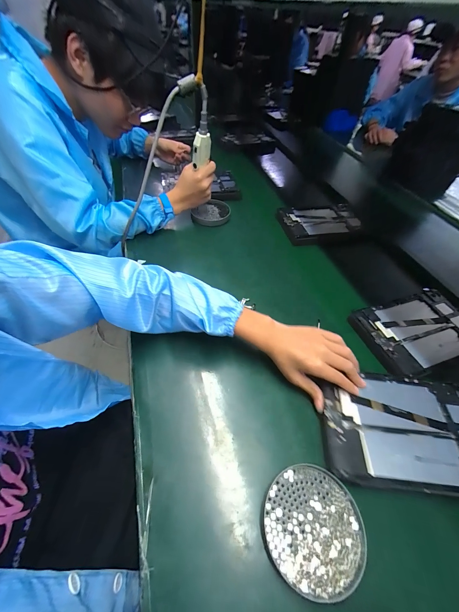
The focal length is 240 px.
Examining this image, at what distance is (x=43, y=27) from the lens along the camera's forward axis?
0.499 metres

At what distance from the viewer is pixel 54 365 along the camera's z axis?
0.297 meters

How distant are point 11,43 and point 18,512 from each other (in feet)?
2.699

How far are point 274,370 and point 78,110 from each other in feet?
2.510

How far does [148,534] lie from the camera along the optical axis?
0.896 ft

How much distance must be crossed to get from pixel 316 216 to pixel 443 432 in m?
0.606

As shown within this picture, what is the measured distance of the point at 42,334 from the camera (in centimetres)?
29.7

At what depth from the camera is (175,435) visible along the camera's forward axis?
0.343 meters

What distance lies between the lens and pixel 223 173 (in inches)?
33.33

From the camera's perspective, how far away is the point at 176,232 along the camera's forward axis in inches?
26.66

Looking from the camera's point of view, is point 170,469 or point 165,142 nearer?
point 170,469

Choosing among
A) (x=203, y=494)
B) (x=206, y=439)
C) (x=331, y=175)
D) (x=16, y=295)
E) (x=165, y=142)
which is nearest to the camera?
(x=16, y=295)

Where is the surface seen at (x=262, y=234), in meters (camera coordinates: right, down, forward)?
(0.094, -0.207, 0.692)

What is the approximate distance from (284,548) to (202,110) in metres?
0.741

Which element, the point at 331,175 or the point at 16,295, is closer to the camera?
the point at 16,295

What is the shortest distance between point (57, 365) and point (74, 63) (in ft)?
2.088

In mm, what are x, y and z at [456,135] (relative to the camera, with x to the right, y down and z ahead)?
(787, -591, 833)

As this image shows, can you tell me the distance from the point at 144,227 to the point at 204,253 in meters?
0.177

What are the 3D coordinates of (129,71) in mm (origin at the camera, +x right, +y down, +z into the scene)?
(-225, -530, 543)

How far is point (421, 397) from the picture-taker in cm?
37.8

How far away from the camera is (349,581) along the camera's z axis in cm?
25.2

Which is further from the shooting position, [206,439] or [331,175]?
[331,175]

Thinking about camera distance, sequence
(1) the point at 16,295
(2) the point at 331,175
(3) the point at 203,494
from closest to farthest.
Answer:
(1) the point at 16,295
(3) the point at 203,494
(2) the point at 331,175
